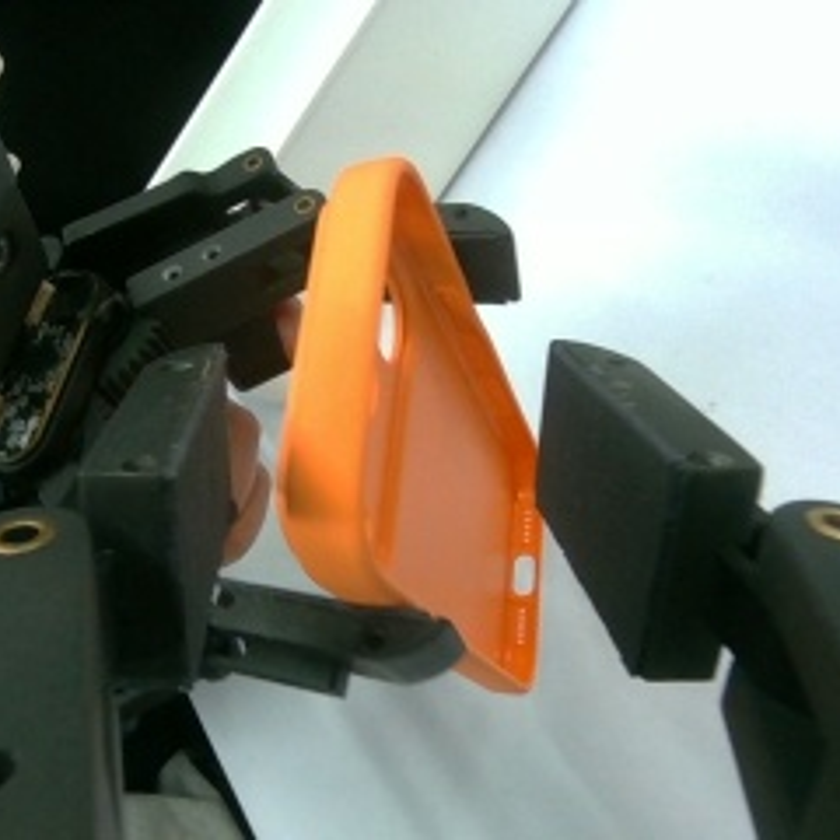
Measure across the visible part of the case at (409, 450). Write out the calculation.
Actual span ≈ 7.5 cm
Endpoints: (409, 166), (409, 607)
Span in pixels = 607 − 166 = 441 px
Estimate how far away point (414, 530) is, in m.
0.162
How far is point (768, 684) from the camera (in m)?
0.069
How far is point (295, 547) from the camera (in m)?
0.112
